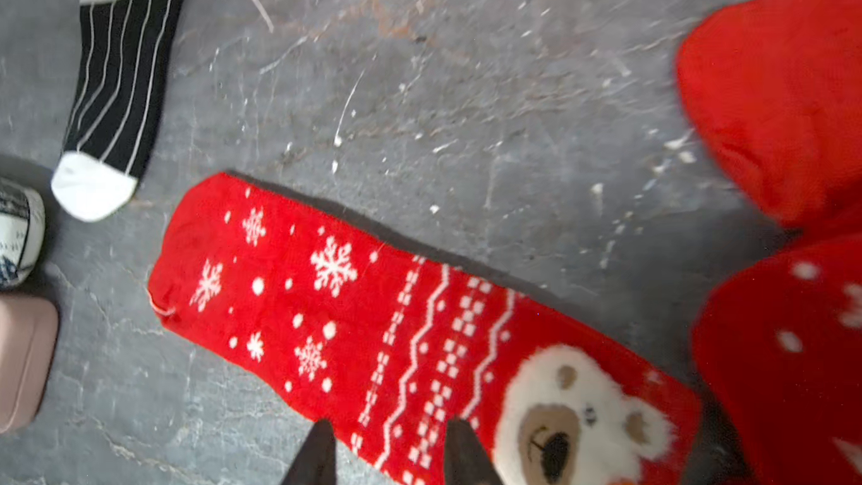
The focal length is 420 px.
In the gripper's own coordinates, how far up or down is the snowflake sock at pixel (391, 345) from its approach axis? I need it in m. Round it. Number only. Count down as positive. 0.04
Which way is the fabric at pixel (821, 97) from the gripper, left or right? right
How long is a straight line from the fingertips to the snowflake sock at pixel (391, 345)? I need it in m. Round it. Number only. 0.07
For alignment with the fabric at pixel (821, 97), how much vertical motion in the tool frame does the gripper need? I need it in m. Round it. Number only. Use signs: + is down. -0.05
